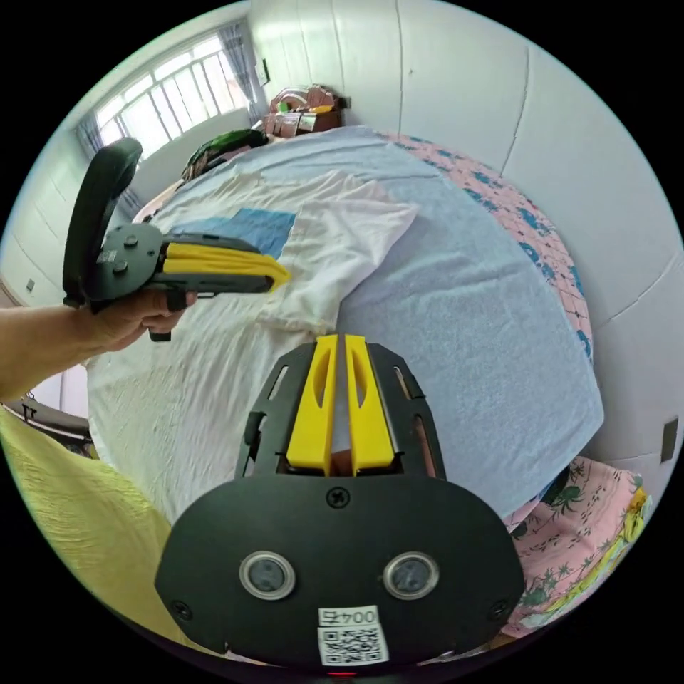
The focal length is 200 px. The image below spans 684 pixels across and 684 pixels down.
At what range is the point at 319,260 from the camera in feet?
0.824

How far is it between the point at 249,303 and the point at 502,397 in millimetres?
327

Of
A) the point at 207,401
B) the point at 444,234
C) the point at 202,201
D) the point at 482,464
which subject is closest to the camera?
the point at 482,464

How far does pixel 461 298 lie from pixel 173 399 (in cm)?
39.6

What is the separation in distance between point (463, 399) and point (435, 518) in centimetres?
17.4

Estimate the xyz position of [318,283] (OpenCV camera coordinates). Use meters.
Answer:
(-0.028, -0.079, 0.232)

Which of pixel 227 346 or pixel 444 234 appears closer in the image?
pixel 227 346

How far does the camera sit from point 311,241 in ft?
0.878

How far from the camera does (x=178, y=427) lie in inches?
7.54

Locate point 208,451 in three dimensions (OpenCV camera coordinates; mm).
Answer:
(-151, 116, 179)

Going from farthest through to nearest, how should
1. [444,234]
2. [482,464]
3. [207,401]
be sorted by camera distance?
[444,234] → [207,401] → [482,464]

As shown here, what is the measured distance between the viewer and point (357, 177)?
0.343 metres

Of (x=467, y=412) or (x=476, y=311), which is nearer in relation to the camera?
(x=467, y=412)

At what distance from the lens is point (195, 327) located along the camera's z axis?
0.237 meters

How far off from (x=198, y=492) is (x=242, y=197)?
560 mm

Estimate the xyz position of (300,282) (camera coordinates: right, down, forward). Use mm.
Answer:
(-52, -84, 241)

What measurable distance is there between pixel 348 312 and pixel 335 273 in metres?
0.053

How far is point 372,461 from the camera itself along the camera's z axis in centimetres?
5.9

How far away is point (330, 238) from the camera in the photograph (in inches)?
10.48

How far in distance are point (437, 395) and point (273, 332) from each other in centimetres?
19.0

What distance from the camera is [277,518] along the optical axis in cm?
3.9

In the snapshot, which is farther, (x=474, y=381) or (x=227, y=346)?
(x=227, y=346)

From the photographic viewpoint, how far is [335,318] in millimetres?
214
